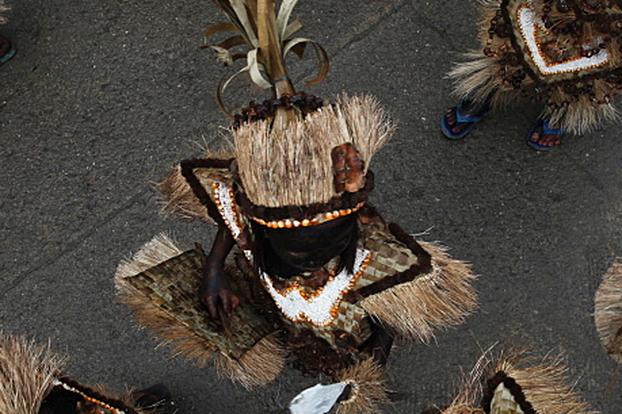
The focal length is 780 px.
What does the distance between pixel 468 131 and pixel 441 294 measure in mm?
1538

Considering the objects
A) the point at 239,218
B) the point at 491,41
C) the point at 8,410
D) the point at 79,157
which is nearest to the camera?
the point at 8,410

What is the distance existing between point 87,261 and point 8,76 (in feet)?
3.81

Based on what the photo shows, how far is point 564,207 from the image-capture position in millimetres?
3594

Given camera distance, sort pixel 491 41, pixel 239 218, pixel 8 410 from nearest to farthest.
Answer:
pixel 8 410 < pixel 239 218 < pixel 491 41

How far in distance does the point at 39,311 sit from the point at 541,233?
91.0 inches

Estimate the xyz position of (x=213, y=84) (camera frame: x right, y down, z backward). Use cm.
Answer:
(-49, -62, -396)

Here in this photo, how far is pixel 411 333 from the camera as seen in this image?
8.00 ft

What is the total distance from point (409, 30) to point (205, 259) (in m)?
2.03

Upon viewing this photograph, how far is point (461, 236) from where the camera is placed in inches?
141

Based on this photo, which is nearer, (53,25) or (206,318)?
(206,318)

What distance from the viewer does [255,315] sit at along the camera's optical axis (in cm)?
260

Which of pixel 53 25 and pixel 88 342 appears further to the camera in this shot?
pixel 53 25

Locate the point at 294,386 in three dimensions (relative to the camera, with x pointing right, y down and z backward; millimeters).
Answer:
(-69, 766, -3302)

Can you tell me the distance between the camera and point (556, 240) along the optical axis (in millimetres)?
3537

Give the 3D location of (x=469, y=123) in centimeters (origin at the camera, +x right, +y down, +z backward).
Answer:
(75, -39, -368)

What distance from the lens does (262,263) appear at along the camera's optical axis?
229cm

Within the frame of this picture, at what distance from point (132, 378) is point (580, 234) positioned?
2.11 metres

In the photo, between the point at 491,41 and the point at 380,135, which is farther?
the point at 491,41

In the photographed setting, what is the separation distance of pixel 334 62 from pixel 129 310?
5.24 ft

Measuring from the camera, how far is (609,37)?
2.89m

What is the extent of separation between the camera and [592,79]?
304 cm

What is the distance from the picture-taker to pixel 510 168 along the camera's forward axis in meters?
3.68
